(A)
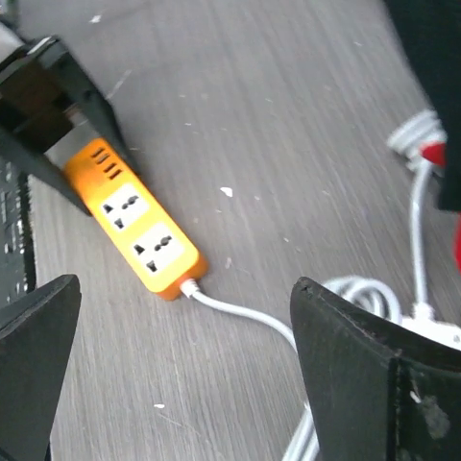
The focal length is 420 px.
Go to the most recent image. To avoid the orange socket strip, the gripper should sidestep right.
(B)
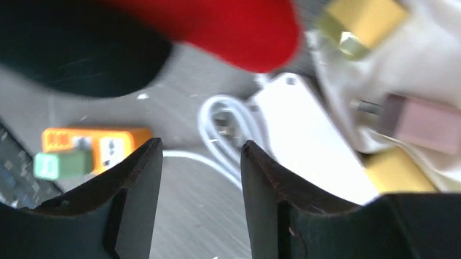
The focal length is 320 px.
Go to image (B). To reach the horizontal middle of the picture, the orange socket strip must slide right.
